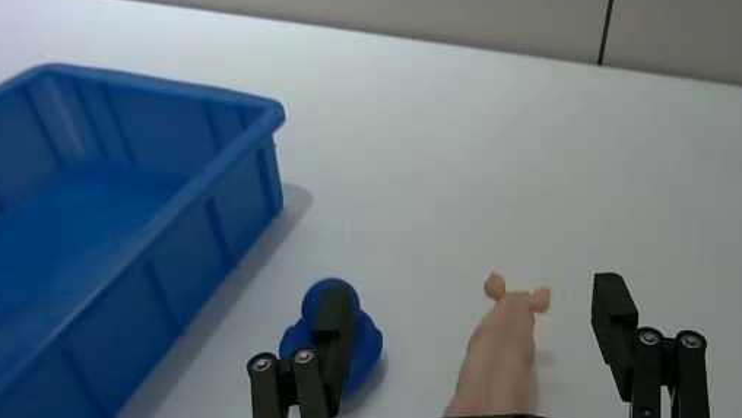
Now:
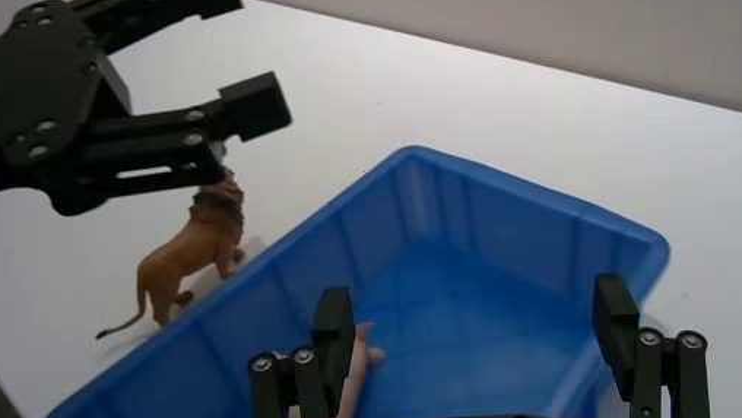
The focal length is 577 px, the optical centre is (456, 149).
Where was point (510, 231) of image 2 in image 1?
[157, 130]
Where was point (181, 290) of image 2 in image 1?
out of view
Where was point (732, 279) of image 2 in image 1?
[367, 150]
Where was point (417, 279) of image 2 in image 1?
[71, 196]
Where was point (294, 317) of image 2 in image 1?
out of view
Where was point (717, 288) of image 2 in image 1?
[355, 157]
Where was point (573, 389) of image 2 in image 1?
[175, 209]
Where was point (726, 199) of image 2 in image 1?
[371, 96]
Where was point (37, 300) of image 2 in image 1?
out of view
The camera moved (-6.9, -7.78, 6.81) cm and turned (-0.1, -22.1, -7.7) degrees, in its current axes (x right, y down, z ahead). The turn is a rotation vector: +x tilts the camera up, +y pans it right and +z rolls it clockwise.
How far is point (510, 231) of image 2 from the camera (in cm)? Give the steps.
In image 1: (157, 130)
Lens distortion: small
Without the rotation = (157, 130) rotated by (0.1, 22.1, 7.7) degrees = (407, 110)
Parallax in y = 110 - 231 = -121 px
Pixels from centre = 110 - 149 = -39 px
Depth = (focal length * move down - pixels from centre * move ahead) / parallax = (577 * (-7.78) - (-39) * 6.81) / (-121) = (-4489.06 - (-265.59)) / (-121) = -4223.47 / (-121) = 34.9 cm
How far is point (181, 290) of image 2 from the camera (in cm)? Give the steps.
In image 1: out of view, so can't triangulate
Depth by eye ≈ 39.1 cm
